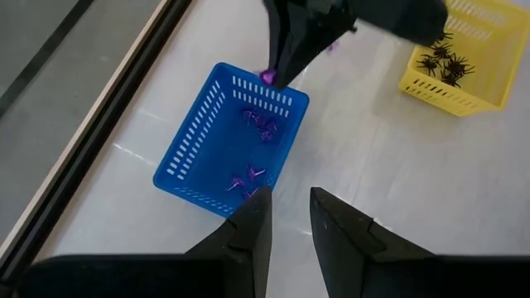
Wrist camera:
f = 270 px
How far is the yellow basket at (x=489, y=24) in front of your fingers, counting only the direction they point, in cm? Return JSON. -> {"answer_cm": 29.5}
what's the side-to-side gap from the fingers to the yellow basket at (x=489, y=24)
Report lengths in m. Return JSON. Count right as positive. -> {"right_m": 0.284}
